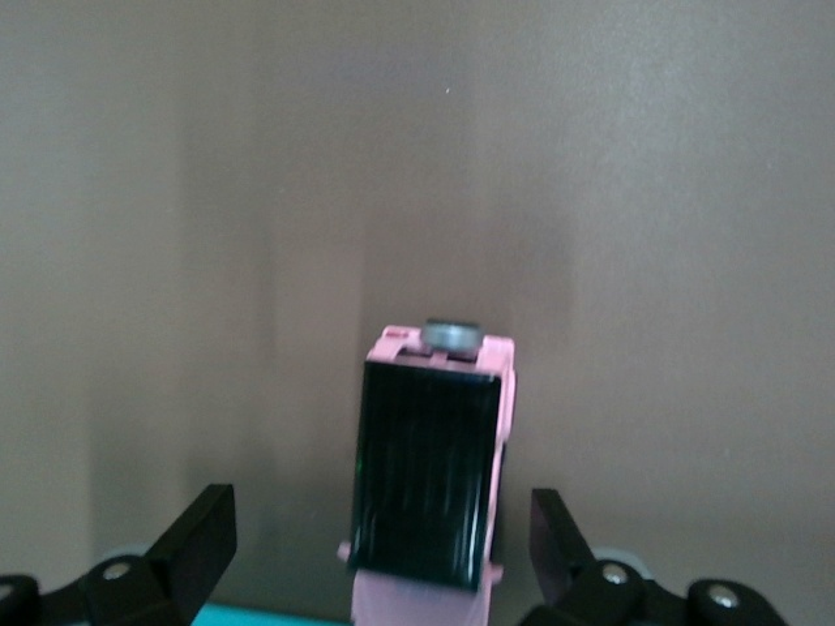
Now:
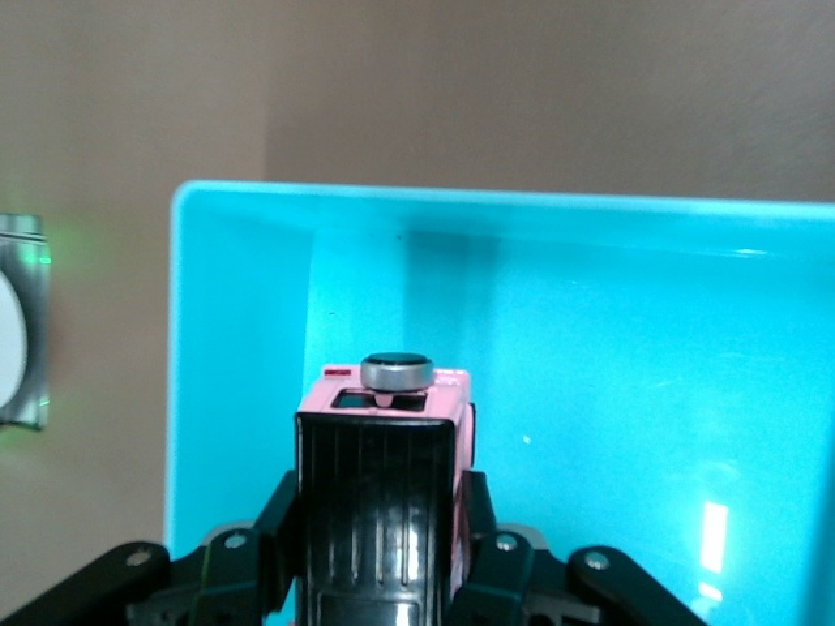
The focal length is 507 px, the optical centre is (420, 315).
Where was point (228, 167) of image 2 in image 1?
[33, 522]
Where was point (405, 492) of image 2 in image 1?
moved
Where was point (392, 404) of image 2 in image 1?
moved
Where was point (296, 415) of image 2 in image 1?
moved
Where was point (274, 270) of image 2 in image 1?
out of view
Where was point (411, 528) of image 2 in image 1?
moved
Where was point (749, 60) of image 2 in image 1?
[739, 472]
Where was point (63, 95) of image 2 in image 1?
out of view
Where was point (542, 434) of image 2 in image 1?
out of view
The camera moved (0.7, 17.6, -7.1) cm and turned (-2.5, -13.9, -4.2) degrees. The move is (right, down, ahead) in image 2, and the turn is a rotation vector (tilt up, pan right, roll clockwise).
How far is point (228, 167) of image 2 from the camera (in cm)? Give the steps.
Match in image 1: (33, 522)
Lens distortion: small
Without the rotation = (33, 522) rotated by (2.5, 13.9, 4.2) degrees = (193, 450)
Parallax in y = 450 - 167 = 283 px
Pixels from centre = 450 - 315 = 135 px
Depth = (focal length * move down - pixels from centre * move ahead) / parallax = (507 * 17.6 - 135 * (-7.1)) / 283 = (8923.2 - (-958.5)) / 283 = 9881.7 / 283 = 34.9 cm
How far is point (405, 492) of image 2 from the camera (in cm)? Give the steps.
Match in image 1: it moved, so can't triangulate
Depth ~ 13.7 cm
